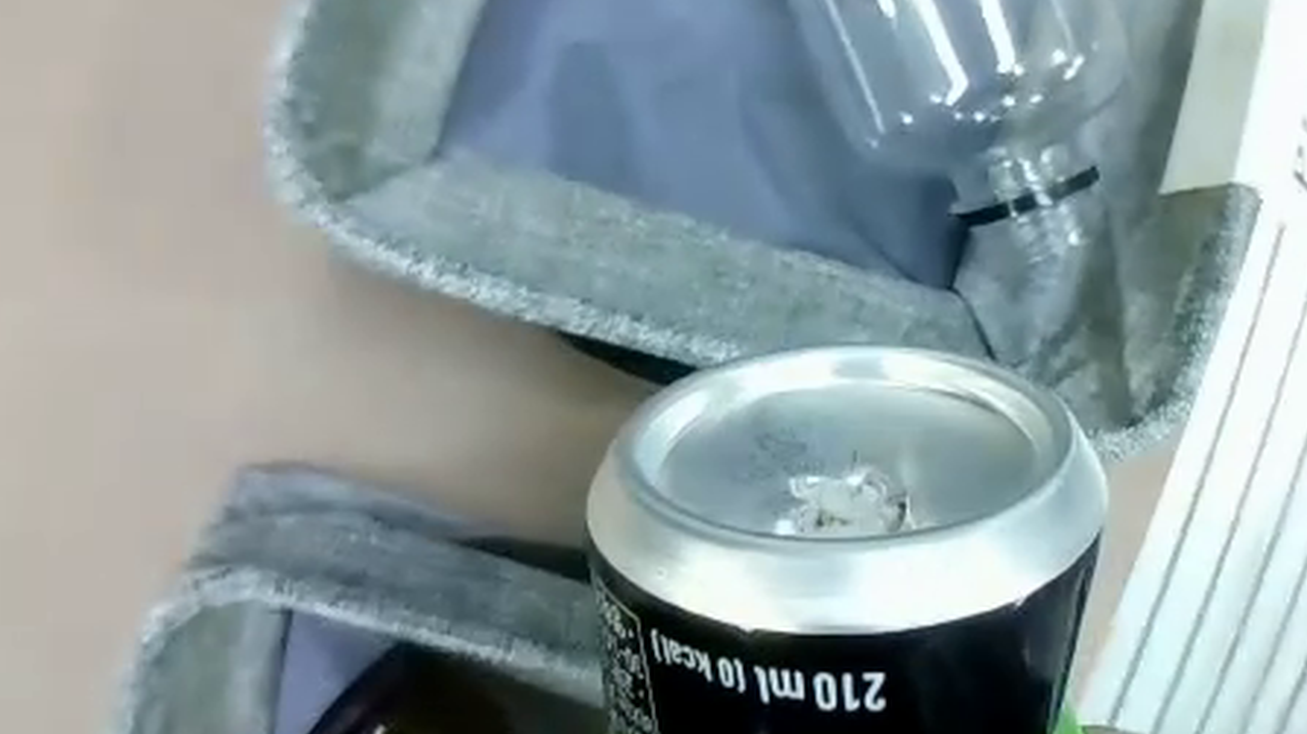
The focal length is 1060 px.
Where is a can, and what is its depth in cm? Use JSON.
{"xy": [843, 539], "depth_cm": 9.7}
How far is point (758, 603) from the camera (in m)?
0.094
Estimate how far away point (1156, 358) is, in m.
0.221
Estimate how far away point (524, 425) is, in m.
0.307
